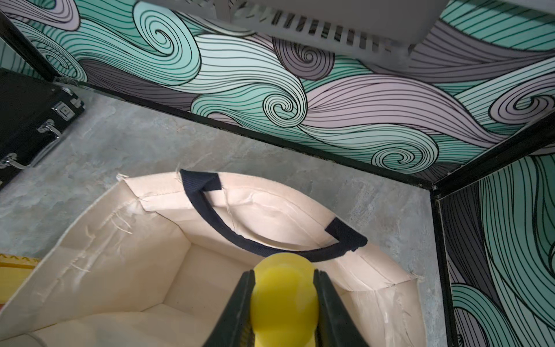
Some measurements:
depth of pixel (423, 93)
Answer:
Roughly 376 mm.
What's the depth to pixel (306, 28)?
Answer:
Roughly 208 mm.
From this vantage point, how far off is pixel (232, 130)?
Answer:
Roughly 561 mm.
